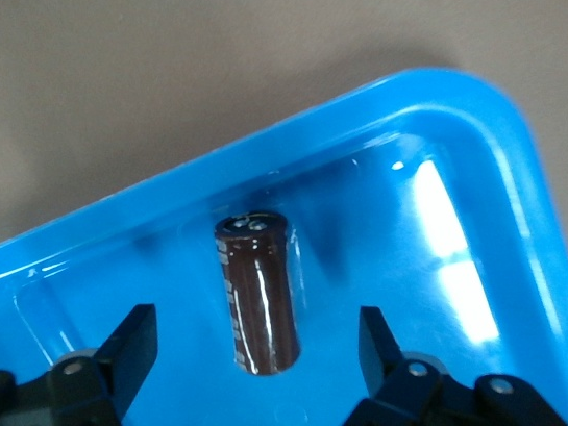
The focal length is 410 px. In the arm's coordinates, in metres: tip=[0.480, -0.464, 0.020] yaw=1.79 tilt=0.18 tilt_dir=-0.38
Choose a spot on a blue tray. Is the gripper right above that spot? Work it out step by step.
Blue tray: at (419, 92)
Spot straight below the gripper: (257, 333)
Error right in the image ≈ 0.056 m
Error up in the image ≈ 0.096 m
Image right, in the arm's axes = (cos(yaw), sin(yaw)) = (cos(1.79), sin(1.79)) = (-0.217, 0.976)
Image up, in the arm's axes = (-sin(yaw), cos(yaw)) = (-0.976, -0.217)
Move = error right × image right + error up × image up = 0.056 × (-0.217, 0.976) + 0.096 × (-0.976, -0.217) = (-0.106, 0.034) m
New position = tip + move = (0.480, -0.464) + (-0.106, 0.034) = (0.374, -0.430) m
Length of the move = √((-0.106)² + 0.034²) = 0.111 m
Lined up (within 0.02 m)? 0.111 ≥ 0.02, so no
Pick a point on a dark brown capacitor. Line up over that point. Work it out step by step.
Dark brown capacitor: at (258, 291)
Spot straight below the gripper: (257, 333)
Error right in the image ≈ 0.003 m
Error up in the image ≈ 0.024 m
Image right, in the arm's axes = (cos(yaw), sin(yaw)) = (cos(1.79), sin(1.79)) = (-0.217, 0.976)
Image up, in the arm's axes = (-sin(yaw), cos(yaw)) = (-0.976, -0.217)
Move = error right × image right + error up × image up = 0.003 × (-0.217, 0.976) + 0.024 × (-0.976, -0.217) = (-0.024, -0.002) m
New position = tip + move = (0.480, -0.464) + (-0.024, -0.002) = (0.456, -0.466) m
Length of the move = √((-0.024)² + (-0.002)²) = 0.024 m
Lined up before the move (within 0.02 m)? 0.024 ≥ 0.02, so no
